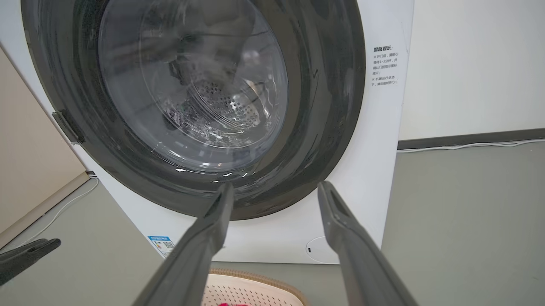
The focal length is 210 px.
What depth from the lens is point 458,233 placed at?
52.6 cm

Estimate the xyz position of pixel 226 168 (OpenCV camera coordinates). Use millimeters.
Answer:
(-89, -3, 398)

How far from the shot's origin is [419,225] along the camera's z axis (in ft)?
1.879

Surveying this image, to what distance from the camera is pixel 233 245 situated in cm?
49.8

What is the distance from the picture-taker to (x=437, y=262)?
477 mm

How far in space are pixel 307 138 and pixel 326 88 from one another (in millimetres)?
80

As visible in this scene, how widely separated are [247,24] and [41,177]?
1.509 metres

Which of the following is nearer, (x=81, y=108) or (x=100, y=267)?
(x=81, y=108)

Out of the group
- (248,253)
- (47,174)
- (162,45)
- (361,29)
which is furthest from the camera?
(47,174)

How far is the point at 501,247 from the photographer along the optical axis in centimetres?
46.8

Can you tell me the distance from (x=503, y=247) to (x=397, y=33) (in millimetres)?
570

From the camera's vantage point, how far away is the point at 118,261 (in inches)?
27.54

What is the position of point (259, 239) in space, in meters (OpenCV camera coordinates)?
(-0.031, 0.162, 0.484)

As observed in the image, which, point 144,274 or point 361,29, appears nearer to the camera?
point 361,29

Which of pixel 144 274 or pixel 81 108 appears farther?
pixel 144 274

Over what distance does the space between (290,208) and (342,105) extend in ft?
0.764

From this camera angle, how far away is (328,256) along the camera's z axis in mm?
504

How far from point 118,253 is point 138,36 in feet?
2.441

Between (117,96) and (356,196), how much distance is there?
469 millimetres

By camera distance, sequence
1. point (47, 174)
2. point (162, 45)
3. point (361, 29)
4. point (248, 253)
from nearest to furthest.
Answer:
point (361, 29) < point (162, 45) < point (248, 253) < point (47, 174)

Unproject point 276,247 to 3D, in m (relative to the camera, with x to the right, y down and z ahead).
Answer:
(0.007, 0.183, 0.495)

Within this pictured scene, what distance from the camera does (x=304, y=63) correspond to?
272 mm

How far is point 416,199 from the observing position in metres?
0.659
